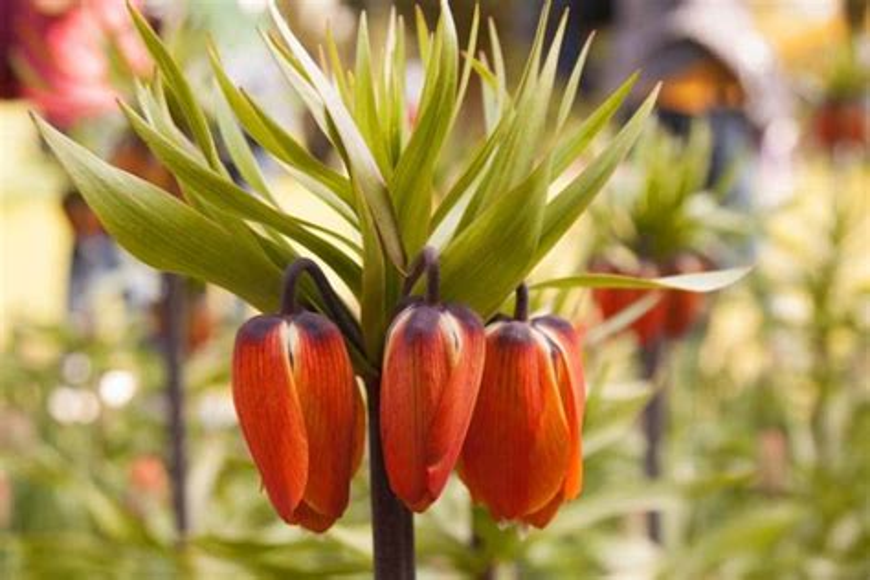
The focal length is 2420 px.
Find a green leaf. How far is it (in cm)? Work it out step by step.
Position in the image: (166, 226)
Edges: (35, 122), (278, 301)
Size in the image = √((278 - 35)² + (301 - 122)²) = 302 px
Actual size ≈ 7.8 cm
Depth = focal length · actual size / size in the image = 2420 · 7.8 / 302 = 62.5 cm
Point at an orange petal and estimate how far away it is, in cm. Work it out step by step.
Position in the image: (325, 410)
Edges: (316, 314), (336, 516)
Size in the image = √((336 - 316)² + (516 - 314)²) = 203 px
Actual size ≈ 5.2 cm
Depth = focal length · actual size / size in the image = 2420 · 5.2 / 203 = 62.0 cm
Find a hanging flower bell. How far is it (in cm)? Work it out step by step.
Position in the image: (300, 408)
Edges: (289, 268), (316, 531)
Size in the image = √((316 - 289)² + (531 - 268)²) = 264 px
Actual size ≈ 6.8 cm
Depth = focal length · actual size / size in the image = 2420 · 6.8 / 264 = 62.3 cm
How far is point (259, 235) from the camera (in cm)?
64.3
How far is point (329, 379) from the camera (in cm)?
62.2
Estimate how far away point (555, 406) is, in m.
0.641
